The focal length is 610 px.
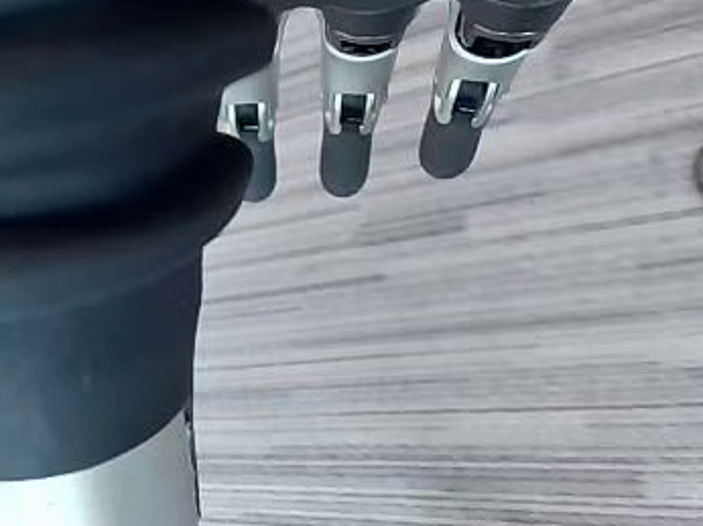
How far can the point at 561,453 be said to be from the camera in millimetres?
539

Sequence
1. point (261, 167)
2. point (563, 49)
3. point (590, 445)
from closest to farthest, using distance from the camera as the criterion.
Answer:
point (261, 167), point (590, 445), point (563, 49)

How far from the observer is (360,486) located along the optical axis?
1.892 ft

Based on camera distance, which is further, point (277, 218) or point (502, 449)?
point (277, 218)

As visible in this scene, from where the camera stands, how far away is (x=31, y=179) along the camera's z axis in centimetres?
4.7

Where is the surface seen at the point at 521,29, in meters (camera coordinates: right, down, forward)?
(0.033, -0.047, 0.133)

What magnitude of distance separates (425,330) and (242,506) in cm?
25.8

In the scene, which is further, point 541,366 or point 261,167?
point 541,366

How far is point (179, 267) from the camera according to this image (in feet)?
0.196

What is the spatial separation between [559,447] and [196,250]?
0.540 metres

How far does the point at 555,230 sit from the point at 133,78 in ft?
2.046

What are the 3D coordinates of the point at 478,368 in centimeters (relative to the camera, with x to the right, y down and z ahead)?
(11.7, 10.0, 59.5)

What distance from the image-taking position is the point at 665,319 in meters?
0.566

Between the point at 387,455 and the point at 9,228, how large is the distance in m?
0.569

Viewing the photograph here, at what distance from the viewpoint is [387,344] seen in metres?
0.637

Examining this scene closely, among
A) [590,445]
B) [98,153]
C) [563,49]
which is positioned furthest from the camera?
[563,49]

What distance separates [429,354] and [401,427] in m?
0.077

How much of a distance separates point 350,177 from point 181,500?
144mm

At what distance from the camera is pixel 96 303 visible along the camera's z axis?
5.2 centimetres

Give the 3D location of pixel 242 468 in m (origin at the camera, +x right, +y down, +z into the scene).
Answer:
(-0.113, 0.215, 0.622)

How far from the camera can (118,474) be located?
0.058m

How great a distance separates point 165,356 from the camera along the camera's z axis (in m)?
0.060
